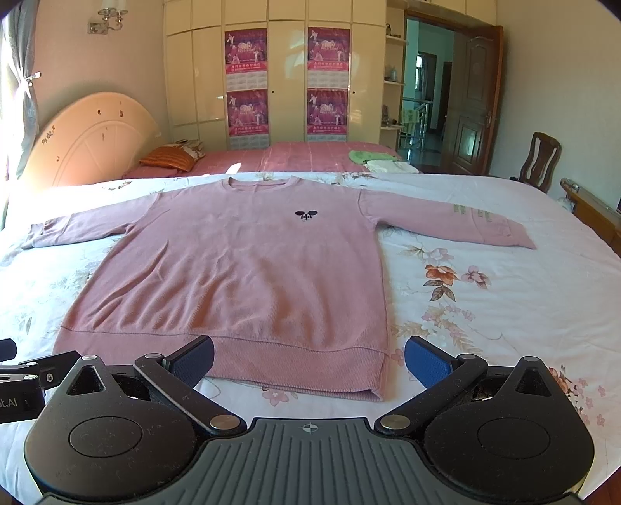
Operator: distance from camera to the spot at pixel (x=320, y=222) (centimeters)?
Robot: I'd say 40.1 cm.
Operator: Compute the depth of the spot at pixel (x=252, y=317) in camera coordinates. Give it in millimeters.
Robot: That's 259 mm.
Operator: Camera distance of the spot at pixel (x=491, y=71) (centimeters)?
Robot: About 200.9 cm from the camera.
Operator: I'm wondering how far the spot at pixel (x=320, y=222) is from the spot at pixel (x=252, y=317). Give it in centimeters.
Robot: It's about 19.1 cm.
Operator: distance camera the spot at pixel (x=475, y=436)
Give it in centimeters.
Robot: Approximately 4.6 cm.
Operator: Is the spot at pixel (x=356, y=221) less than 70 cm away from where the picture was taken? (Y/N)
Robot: Y
